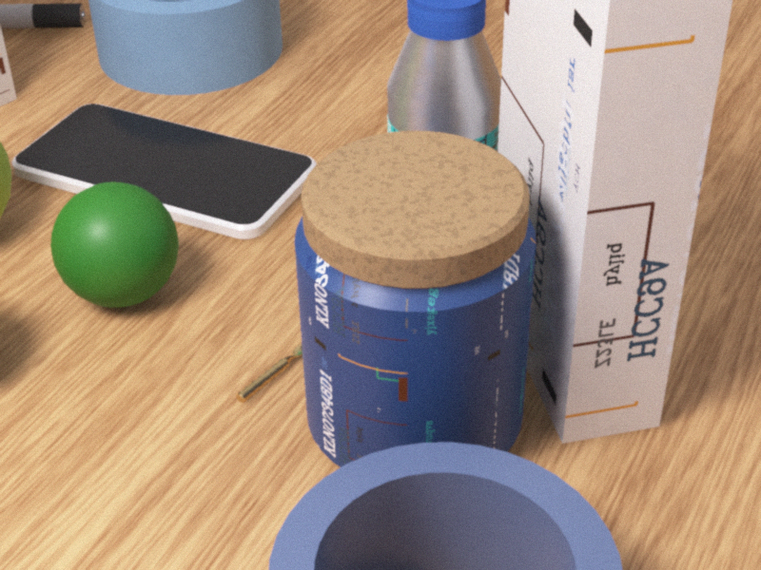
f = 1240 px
Prompt: Please tell me the depth of the battery at (x=42, y=15) as seen from the camera. Tell me briefly.
Response: I'd estimate 73.3 centimetres.

Prompt: Which is at less depth: the ball at (x=114, y=244) or the phone at (x=169, y=167)? Tell me briefly.
Response: I'd say the ball.

Prompt: Check if the spot at (x=656, y=337) is closer to camera than the spot at (x=78, y=120).
Response: Yes.

Prompt: please estimate depth for the spot at (x=0, y=79)
Tell me briefly.
Response: The camera is 66.2 centimetres from the spot at (x=0, y=79).

Prompt: Give the depth of the spot at (x=370, y=188) relative to the camera. Tell me briefly.
Response: Roughly 40.9 centimetres from the viewpoint.

Prompt: How far apart are the spot at (x=481, y=499) and the phone at (x=169, y=167) in real space, point to point? Tell me briefly.
Response: 28.0 centimetres or so.

